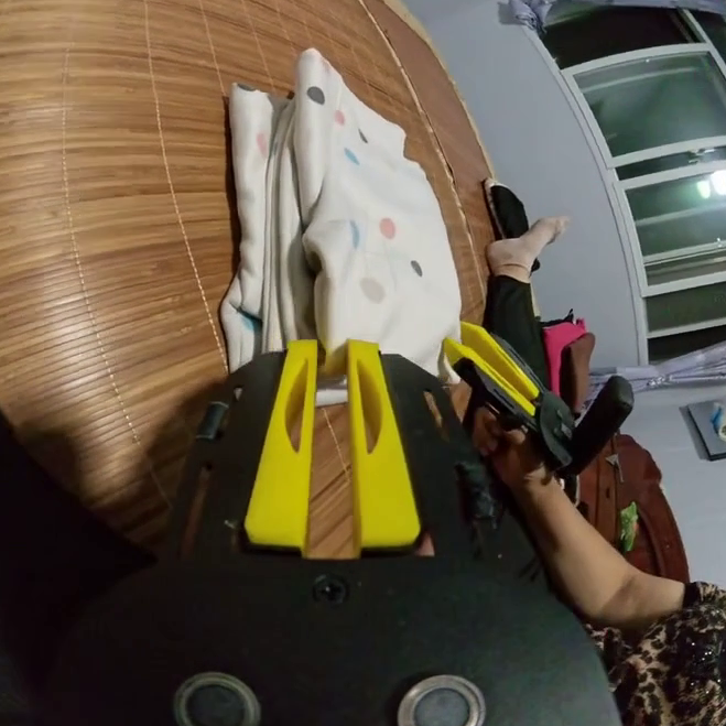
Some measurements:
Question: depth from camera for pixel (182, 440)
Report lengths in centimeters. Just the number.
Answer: 20.9

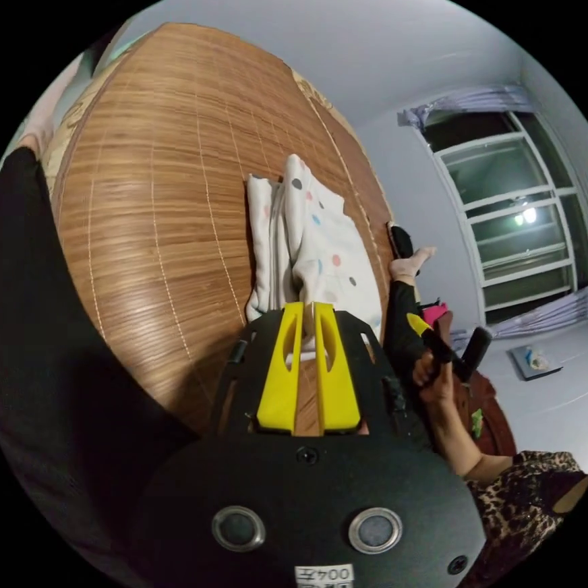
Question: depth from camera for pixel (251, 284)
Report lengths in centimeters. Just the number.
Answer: 30.4

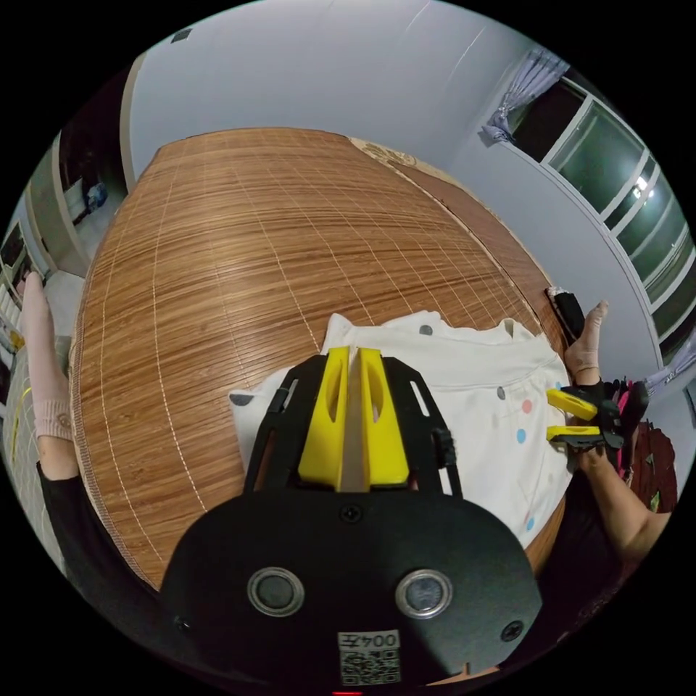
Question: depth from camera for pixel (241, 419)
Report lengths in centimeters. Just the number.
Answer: 16.4

